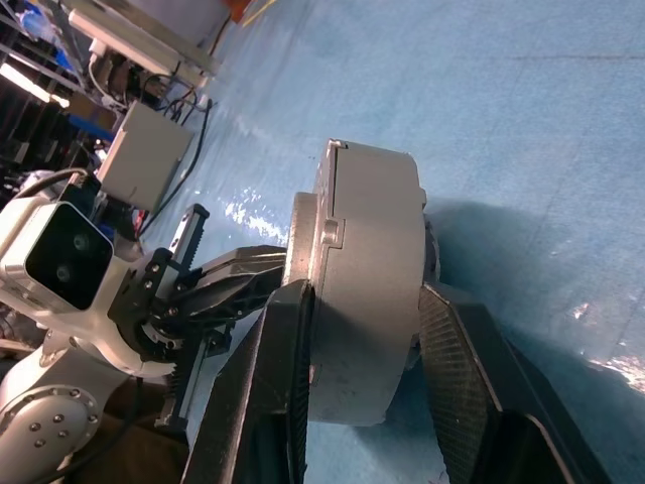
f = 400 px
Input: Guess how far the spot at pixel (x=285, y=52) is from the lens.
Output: About 47.3 cm.
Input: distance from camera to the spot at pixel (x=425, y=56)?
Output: About 23.0 cm.
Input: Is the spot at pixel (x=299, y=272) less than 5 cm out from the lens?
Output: No.
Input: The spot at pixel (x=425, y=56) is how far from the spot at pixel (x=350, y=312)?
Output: About 19.3 cm.
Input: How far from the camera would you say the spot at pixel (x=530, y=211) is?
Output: About 13.7 cm.
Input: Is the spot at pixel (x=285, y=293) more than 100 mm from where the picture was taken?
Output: No.
